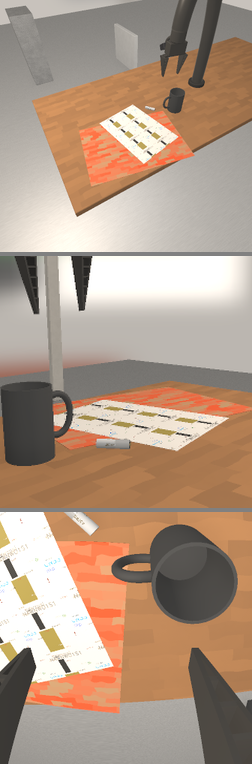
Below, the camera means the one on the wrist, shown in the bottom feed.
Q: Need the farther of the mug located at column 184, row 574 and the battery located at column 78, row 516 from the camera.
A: It would be the mug.
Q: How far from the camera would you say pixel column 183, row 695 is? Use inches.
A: Close to 15.5 in.
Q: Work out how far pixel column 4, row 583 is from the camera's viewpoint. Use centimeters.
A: 30.4 cm or so.
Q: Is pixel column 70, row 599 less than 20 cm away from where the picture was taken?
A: No
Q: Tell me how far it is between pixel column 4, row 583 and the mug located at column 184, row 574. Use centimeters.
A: ~23.3 cm
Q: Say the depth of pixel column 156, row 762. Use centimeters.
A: I'd say 180.6 cm.
